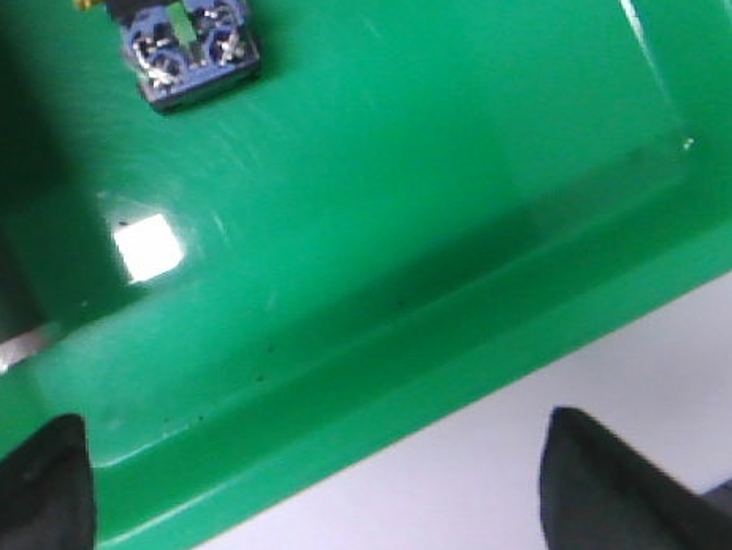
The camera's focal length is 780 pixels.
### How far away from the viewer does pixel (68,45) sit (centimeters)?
23.4

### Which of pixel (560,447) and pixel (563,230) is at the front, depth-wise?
pixel (560,447)

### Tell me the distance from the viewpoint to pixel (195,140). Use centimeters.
24.1

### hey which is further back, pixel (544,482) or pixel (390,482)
pixel (390,482)

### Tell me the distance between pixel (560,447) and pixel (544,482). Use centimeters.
1.0

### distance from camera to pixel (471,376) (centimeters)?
22.1

